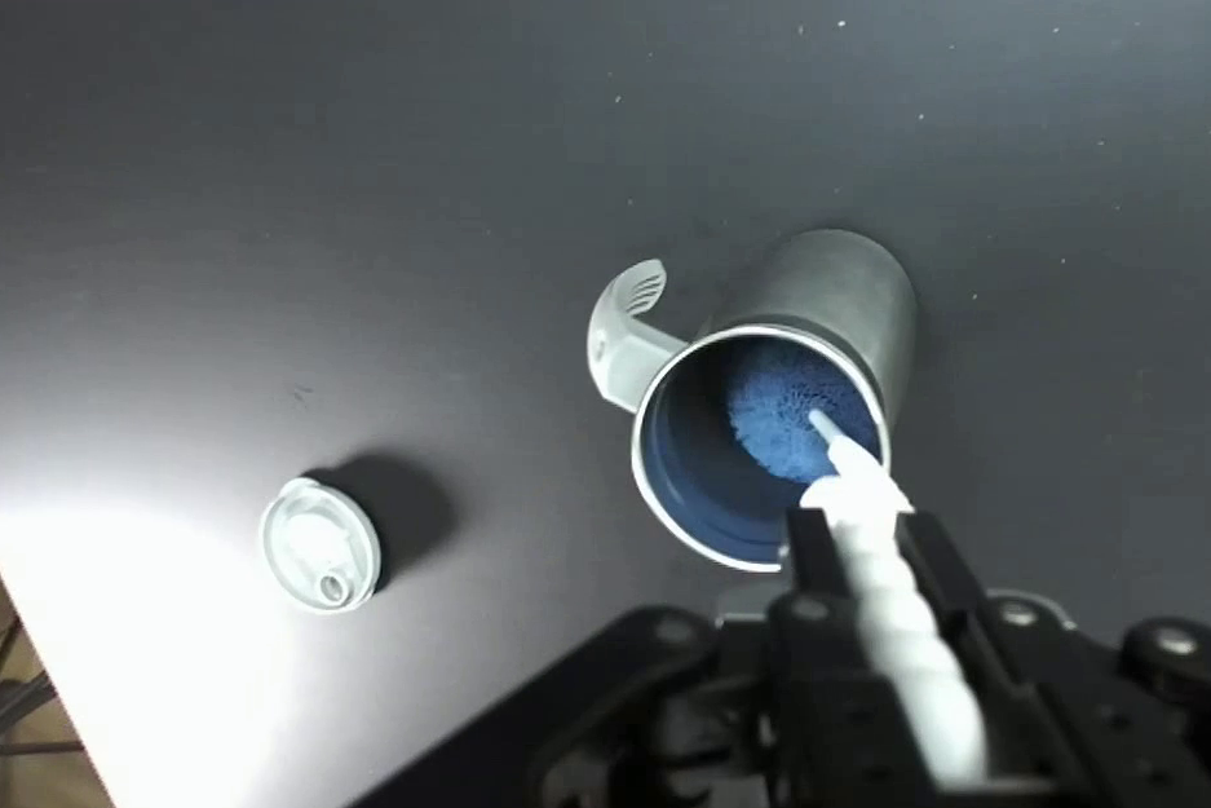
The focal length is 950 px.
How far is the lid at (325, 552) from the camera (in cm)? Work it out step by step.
Actual size ≈ 9.0 cm
Endpoints: (274, 501), (369, 596)
Size in the image = sqrt((369 - 274)^2 + (596 - 501)^2) = 134 px
Distance = focal length * actual size / size in the image = 950 * 9.0 / 134 = 63.8 cm
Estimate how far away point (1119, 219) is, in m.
0.474
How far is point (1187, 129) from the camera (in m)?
0.455
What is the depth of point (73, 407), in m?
0.662
